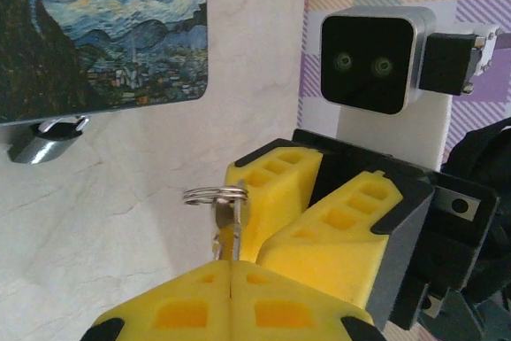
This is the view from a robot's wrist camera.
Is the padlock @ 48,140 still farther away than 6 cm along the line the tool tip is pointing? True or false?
true
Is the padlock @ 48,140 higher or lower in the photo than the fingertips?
In the photo, the padlock @ 48,140 appears higher than the fingertips.
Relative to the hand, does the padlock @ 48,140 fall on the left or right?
I'd say left.
